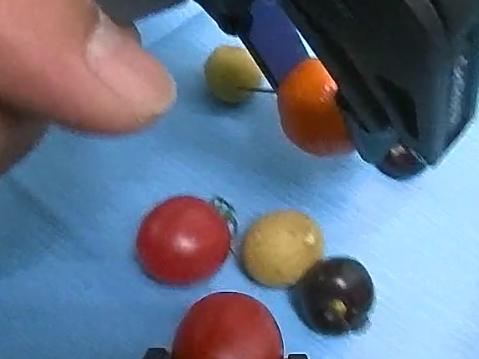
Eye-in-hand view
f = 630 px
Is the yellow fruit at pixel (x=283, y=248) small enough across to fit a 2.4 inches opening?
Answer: Yes.
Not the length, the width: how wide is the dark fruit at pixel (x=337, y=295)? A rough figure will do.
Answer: 1 inch.
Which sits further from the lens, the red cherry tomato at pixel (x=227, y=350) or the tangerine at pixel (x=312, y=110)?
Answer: The tangerine.
